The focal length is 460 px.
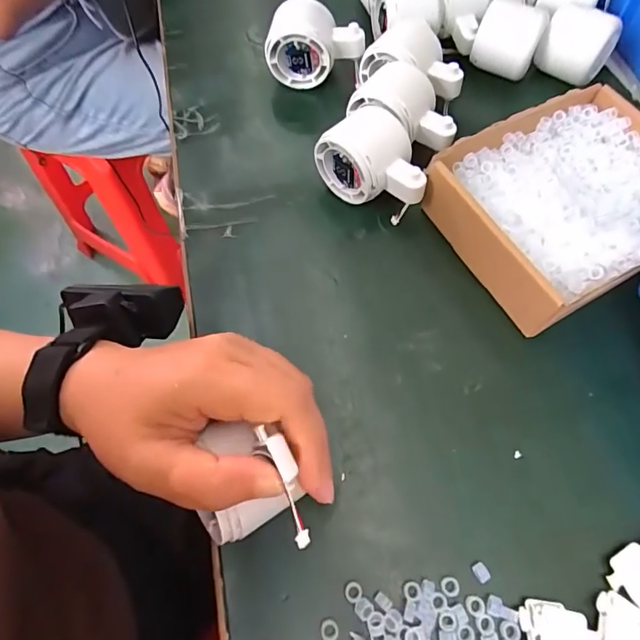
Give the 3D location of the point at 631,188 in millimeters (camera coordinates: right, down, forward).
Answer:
(226, -96, 319)

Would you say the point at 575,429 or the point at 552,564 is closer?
the point at 552,564

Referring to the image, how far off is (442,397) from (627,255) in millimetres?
147

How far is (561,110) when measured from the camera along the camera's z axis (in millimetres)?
332

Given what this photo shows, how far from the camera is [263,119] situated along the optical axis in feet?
1.421

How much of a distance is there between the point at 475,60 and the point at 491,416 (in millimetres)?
321

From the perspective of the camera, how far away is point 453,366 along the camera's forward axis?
306mm

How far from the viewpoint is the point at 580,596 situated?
9.92 inches

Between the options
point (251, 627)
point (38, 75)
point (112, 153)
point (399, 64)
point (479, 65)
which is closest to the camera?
point (251, 627)

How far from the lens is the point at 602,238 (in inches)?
11.47

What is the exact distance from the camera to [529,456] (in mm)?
282

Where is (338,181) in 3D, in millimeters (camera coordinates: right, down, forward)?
(15, -108, 348)

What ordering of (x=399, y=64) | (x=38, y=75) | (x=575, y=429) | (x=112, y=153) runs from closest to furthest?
(x=575, y=429) < (x=399, y=64) < (x=38, y=75) < (x=112, y=153)

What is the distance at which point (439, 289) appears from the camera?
33.2 centimetres

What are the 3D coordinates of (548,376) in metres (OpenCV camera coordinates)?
(0.150, 0.036, 0.302)

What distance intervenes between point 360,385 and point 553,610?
0.492 ft

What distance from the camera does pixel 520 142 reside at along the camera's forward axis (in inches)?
13.11

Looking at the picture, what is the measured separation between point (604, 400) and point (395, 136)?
224 millimetres

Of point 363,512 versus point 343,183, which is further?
point 343,183

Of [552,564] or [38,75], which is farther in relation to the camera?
[38,75]

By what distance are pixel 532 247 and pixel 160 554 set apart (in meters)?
0.364

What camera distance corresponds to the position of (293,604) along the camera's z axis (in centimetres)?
25.7

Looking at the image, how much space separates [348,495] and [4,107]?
69.1cm
